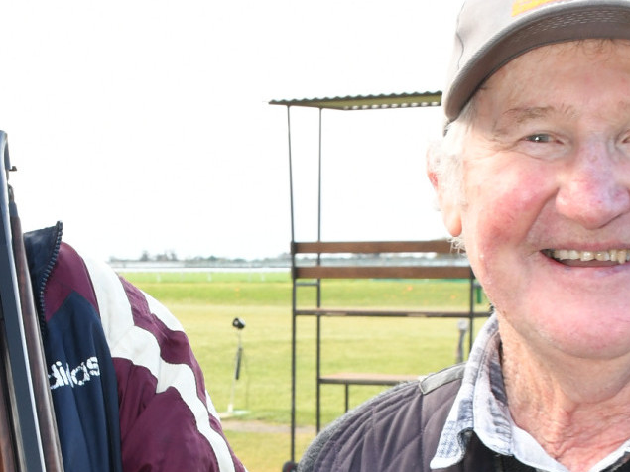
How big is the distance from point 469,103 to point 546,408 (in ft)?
1.86

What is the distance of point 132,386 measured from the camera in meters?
2.02

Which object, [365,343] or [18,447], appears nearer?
[18,447]

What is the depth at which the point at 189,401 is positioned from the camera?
6.84 feet

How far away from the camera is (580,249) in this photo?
5.40ft

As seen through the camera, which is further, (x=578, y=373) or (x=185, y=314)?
(x=185, y=314)

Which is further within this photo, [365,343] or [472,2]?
[365,343]

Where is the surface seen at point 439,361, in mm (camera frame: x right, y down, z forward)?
(2699, 2772, 21390)

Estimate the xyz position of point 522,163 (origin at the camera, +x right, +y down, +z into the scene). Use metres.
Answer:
(0.35, -0.12, 1.65)

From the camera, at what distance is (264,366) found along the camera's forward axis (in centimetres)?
2117

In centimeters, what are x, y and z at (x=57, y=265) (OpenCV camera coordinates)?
(-58, 7, 205)

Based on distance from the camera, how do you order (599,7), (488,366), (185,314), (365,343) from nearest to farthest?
(599,7) < (488,366) < (365,343) < (185,314)

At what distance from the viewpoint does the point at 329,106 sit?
303 inches

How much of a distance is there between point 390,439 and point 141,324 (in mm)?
619

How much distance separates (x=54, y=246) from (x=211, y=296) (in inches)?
2372

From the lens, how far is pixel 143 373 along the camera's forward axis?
2.04 metres

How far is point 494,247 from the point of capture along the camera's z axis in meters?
1.67

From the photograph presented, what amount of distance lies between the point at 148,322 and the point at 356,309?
6017mm

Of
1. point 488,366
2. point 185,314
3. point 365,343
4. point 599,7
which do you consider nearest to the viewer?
point 599,7

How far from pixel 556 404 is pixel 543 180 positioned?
0.41 m

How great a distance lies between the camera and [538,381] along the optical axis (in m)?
1.79

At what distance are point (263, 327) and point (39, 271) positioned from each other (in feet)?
105

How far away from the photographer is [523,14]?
5.19ft
